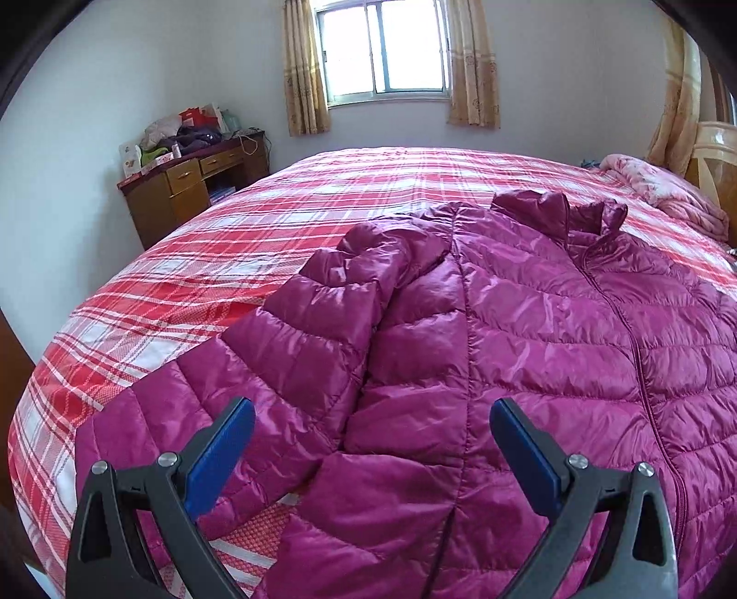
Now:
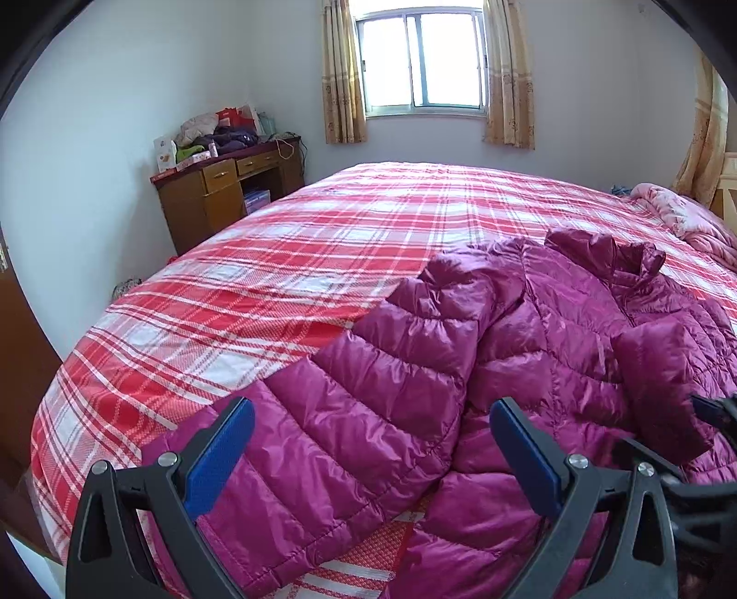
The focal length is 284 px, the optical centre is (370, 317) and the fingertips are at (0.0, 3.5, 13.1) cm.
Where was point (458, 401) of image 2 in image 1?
[350, 370]
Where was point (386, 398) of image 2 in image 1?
[279, 371]
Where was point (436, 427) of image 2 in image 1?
[319, 399]
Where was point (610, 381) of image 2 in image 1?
[561, 342]
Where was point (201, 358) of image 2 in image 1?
[135, 347]
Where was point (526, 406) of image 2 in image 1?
[428, 374]
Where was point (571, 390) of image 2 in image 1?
[496, 354]
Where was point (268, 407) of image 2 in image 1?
[174, 384]
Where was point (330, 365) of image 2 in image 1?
[235, 341]
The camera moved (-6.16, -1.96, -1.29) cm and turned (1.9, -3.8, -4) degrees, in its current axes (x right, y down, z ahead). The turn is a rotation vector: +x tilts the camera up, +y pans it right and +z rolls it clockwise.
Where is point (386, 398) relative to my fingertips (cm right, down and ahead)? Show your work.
Same point in image 1: (279, 371)
Lens distortion: small
Without the rotation = (279, 371) rotated by (-1.9, 3.8, 4) degrees = (295, 374)
Parallax in x = 295 - 386 = -91 px
Pixels from centre = 295 - 370 = -75 px
Depth = (focal length × move right - pixels from centre × move ahead) / parallax = (284 × (-6.16) - (-75) × (-1.29)) / (-91) = (-1749.44 - 96.75) / (-91) = -1846.19 / (-91) = 20.3 cm
Right of the camera ≈ 1.2 cm
Down from the camera ≈ 6.0 cm
From the fingertips = (right, down, depth) - fingertips = (1.2, 6.0, 20.3) - (0.0, 3.5, 13.1) = (1.2, 2.5, 7.2) cm
If I closed now, would that point be between the fingertips? no
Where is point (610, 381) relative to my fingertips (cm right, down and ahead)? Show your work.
Same point in image 1: (561, 342)
Lens distortion: too large to triangulate
Depth by eye ≈ 16.3 cm
Right of the camera ≈ 19.4 cm
Down from the camera ≈ 5.2 cm
From the fingertips = (right, down, depth) - fingertips = (19.4, 5.2, 16.3) - (0.0, 3.5, 13.1) = (19.4, 1.7, 3.2) cm
If I closed now, would that point be between the fingertips? no
